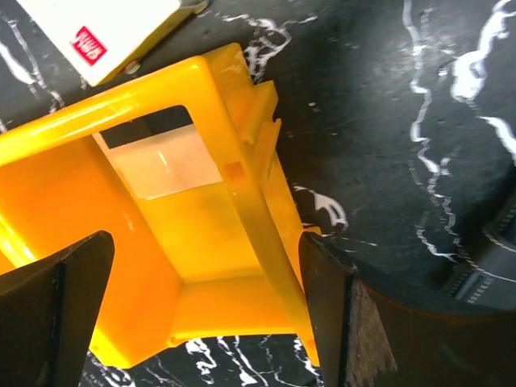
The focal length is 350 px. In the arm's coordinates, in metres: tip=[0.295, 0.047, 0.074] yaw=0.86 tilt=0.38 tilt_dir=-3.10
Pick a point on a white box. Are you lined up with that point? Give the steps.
White box: at (97, 24)
Going straight down, the gripper lands at: (234, 168)
Gap right in the picture ≈ -0.048 m
Gap up in the picture ≈ 0.079 m
Picture right, in the arm's axes = (cos(yaw), sin(yaw)) = (cos(0.86), sin(0.86)) = (0.652, 0.758)
Picture up, in the arm's axes = (-sin(yaw), cos(yaw)) = (-0.758, 0.652)
Move = gap right × picture right + gap up × picture up = -0.048 × (0.652, 0.758) + 0.079 × (-0.758, 0.652) = (-0.091, 0.015) m
Goal = tip + move = (0.295, 0.047) + (-0.091, 0.015) = (0.204, 0.062) m
Distance to move = √((-0.091)² + 0.015²) = 0.092 m
Lined up (within 0.02 m)? 0.092 ≥ 0.02, so no
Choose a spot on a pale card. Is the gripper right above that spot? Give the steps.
Pale card: at (163, 161)
Going straight down, the gripper lands at: (234, 168)
Gap right in the picture ≈ -0.039 m
Gap up in the picture ≈ 0.005 m
Picture right, in the arm's axes = (cos(yaw), sin(yaw)) = (cos(0.86), sin(0.86)) = (0.652, 0.758)
Picture up, in the arm's axes = (-sin(yaw), cos(yaw)) = (-0.758, 0.652)
Move = gap right × picture right + gap up × picture up = -0.039 × (0.652, 0.758) + 0.005 × (-0.758, 0.652) = (-0.029, -0.026) m
Goal = tip + move = (0.295, 0.047) + (-0.029, -0.026) = (0.266, 0.021) m
Distance to move = √((-0.029)² + (-0.026)²) = 0.039 m
Lined up (within 0.02 m)? 0.039 ≥ 0.02, so no
